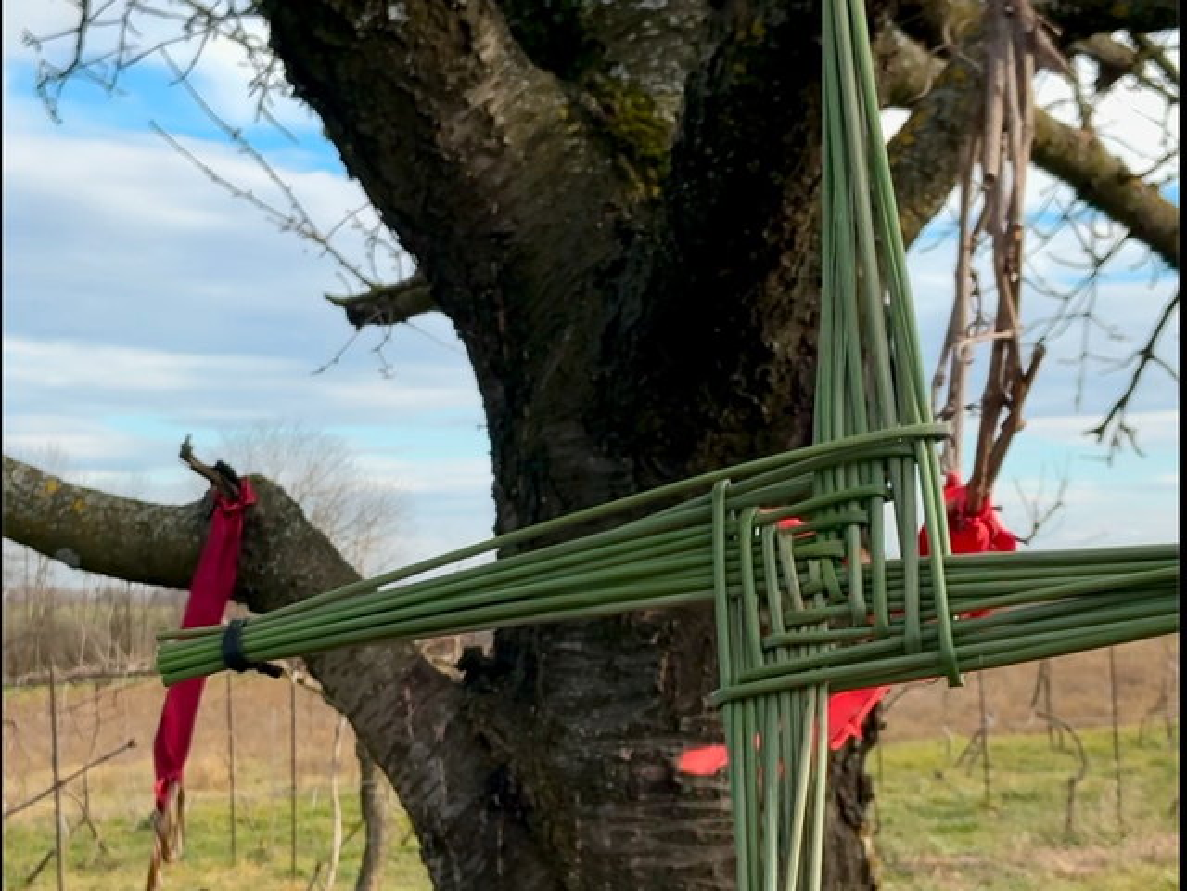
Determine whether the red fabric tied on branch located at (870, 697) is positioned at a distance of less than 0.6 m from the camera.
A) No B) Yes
A) No
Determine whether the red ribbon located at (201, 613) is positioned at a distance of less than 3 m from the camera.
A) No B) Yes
B) Yes
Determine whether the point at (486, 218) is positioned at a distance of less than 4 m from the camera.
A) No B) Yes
B) Yes
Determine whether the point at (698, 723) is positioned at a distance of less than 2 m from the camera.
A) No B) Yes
B) Yes
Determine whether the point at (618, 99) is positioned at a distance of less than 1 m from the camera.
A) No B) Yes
A) No
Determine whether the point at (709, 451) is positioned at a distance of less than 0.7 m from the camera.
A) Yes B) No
B) No
